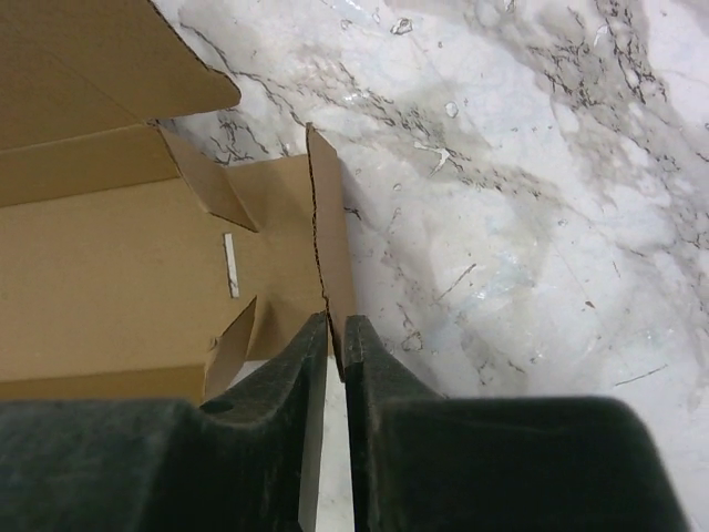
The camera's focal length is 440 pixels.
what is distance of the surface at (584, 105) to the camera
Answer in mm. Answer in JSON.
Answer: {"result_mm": 176}
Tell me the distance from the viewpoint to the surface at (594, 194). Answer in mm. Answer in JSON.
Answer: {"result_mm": 177}
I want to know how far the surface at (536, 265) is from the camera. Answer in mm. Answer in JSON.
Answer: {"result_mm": 182}
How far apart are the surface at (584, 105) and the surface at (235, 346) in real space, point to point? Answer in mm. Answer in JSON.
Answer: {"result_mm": 173}
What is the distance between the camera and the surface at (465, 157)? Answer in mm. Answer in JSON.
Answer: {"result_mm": 184}
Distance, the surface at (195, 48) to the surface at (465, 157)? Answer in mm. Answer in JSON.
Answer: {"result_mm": 134}
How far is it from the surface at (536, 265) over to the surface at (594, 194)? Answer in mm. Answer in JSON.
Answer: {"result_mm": 37}
